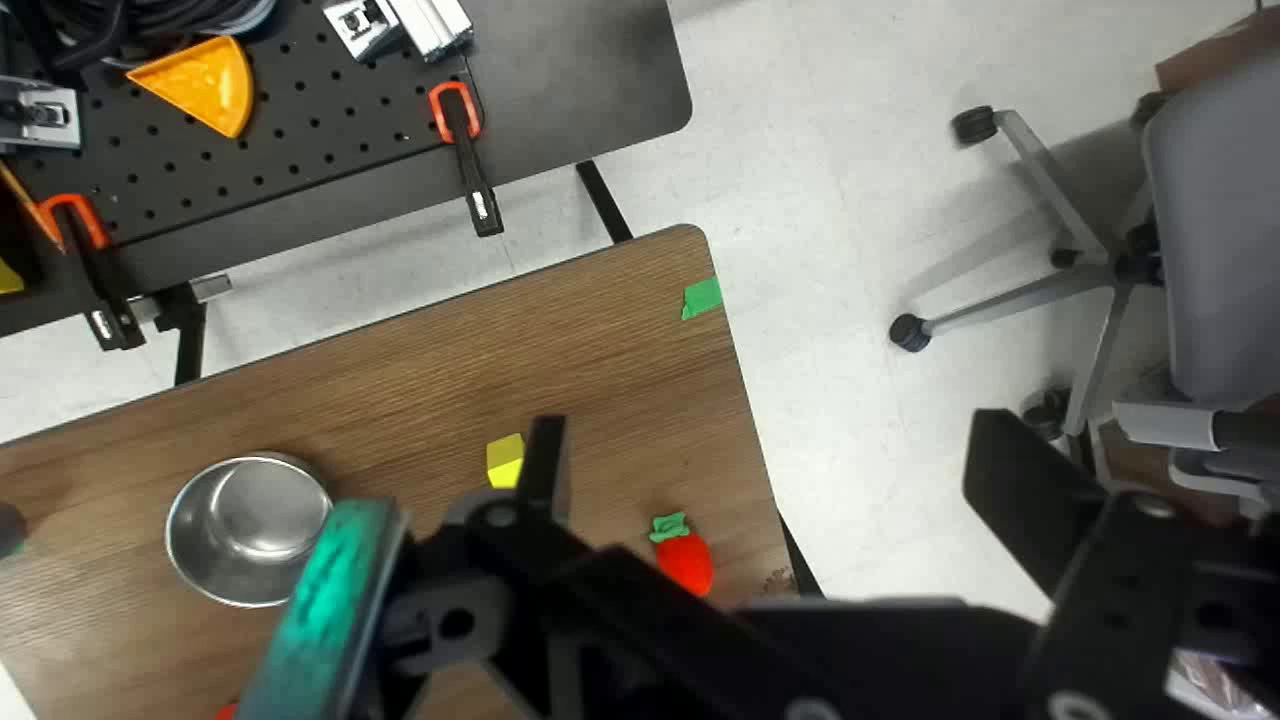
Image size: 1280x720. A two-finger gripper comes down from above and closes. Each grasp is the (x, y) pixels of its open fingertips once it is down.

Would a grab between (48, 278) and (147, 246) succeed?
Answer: Yes

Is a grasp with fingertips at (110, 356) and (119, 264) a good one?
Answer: No

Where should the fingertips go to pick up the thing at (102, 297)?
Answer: [[67, 280], [131, 264]]

